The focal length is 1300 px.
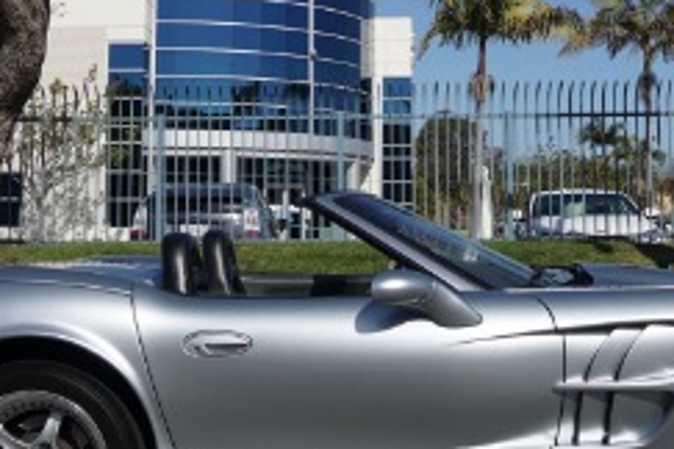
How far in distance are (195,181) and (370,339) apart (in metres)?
12.5

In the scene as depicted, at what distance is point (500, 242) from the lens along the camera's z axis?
15.2 metres

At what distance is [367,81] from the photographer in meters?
51.4

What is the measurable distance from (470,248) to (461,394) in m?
0.88

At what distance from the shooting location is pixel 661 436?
4279 millimetres

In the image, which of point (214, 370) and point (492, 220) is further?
point (492, 220)

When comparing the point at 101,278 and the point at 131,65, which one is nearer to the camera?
the point at 101,278

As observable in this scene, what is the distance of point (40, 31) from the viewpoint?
45.4 ft

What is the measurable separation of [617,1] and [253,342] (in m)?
28.5

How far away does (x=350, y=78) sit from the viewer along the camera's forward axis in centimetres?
5373

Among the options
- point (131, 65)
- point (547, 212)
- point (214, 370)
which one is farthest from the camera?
point (131, 65)

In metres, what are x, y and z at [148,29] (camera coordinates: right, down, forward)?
(-6.64, -6.92, 46.20)

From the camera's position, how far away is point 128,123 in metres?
16.4

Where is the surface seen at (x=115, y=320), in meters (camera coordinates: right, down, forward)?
(-0.74, 0.32, 4.44)

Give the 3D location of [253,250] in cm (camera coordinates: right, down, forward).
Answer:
(-93, 29, 1477)

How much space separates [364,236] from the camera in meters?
4.71

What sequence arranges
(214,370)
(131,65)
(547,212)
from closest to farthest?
(214,370) < (547,212) < (131,65)

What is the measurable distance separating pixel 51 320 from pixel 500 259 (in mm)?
1748

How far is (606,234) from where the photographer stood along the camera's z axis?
52.2 feet

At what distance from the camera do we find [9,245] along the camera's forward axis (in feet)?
52.6

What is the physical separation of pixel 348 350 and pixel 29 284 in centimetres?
116

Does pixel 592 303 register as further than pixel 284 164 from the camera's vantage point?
No

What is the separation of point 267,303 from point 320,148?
491 inches
